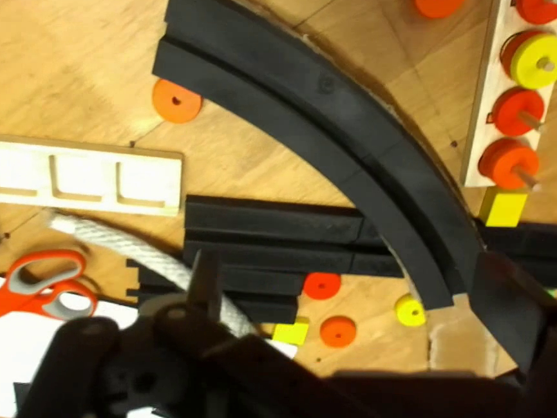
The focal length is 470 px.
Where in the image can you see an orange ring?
(506, 163)

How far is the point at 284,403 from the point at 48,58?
33.7 cm

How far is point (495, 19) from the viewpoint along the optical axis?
338 millimetres

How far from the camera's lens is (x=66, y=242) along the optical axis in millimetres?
416

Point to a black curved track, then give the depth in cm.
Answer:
[322,113], 33.4 cm

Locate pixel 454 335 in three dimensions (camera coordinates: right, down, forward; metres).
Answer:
(0.174, 0.126, 0.478)

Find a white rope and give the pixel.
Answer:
(130, 243)

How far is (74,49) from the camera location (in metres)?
0.334

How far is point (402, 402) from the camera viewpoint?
0.090 metres

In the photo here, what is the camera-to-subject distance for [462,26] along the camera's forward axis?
349 millimetres

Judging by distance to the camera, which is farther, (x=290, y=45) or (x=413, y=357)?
(x=413, y=357)

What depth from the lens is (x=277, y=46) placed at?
1.026 ft

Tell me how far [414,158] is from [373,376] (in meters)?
0.272

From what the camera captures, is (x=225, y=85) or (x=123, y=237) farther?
(x=123, y=237)

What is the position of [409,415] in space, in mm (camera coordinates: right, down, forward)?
(24, 37, 86)

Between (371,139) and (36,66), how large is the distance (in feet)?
0.817

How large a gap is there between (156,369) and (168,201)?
0.292m

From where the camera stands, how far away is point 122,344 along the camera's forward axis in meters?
0.108

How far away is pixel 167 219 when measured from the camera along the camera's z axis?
412 mm

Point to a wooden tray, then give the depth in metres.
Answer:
[149,208], 0.395 metres
